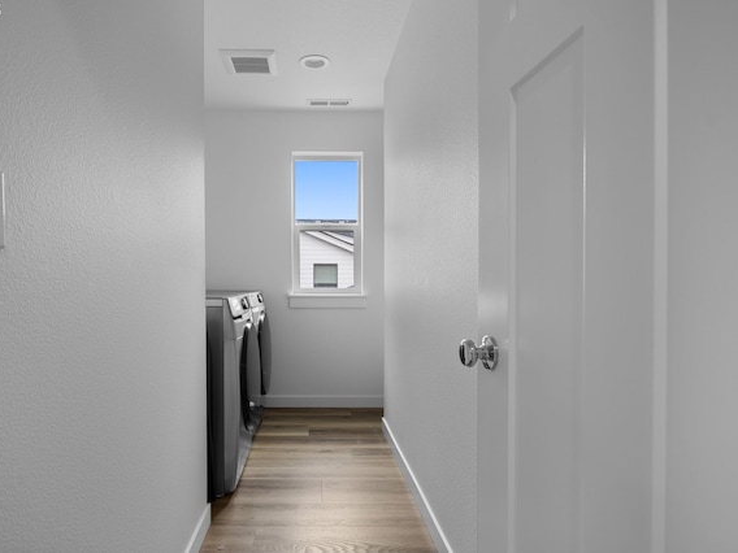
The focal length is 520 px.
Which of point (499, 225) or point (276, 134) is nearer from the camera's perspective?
point (499, 225)

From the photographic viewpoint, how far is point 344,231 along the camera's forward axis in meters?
4.52

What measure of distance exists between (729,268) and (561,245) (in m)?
0.28

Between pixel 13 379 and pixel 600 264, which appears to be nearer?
pixel 600 264

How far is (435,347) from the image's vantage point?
2.17m

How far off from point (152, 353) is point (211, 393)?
42.7 inches

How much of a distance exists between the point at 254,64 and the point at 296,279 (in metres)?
1.80

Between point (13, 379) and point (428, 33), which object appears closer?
point (13, 379)

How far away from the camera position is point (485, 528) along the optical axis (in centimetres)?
109

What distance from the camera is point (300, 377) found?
440 centimetres

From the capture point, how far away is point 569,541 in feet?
2.46

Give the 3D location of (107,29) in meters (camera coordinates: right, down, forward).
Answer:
(-0.59, -0.56, 1.17)

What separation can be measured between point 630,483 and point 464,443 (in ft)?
3.89

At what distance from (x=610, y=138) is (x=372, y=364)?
3.92 meters

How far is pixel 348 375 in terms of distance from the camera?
442 centimetres

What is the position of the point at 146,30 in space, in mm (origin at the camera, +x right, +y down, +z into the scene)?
(-620, -685, 1434)

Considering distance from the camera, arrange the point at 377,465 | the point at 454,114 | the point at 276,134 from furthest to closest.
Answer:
the point at 276,134 > the point at 377,465 > the point at 454,114

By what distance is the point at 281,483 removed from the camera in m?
2.77

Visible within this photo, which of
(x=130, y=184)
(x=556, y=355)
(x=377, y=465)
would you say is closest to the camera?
(x=556, y=355)

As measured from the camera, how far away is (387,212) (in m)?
3.61

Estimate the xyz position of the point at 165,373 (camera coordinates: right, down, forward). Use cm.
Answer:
(-64, 31, 164)

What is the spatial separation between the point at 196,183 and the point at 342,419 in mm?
2497

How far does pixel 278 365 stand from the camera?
14.4 feet
